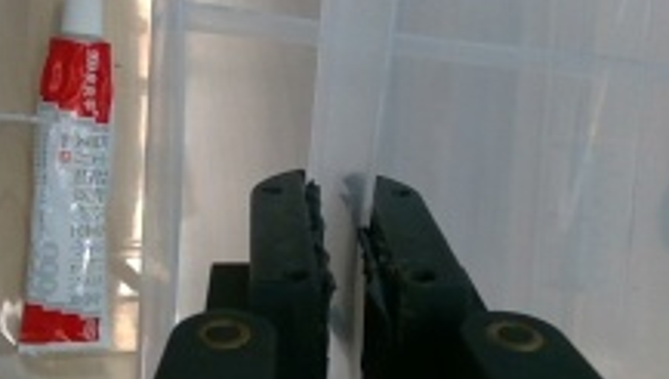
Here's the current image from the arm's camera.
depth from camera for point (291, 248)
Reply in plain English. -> Looks like 8.4 centimetres.
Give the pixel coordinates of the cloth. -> I can't see the cloth here.
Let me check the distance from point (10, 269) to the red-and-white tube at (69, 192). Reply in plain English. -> Approximately 3.6 centimetres.
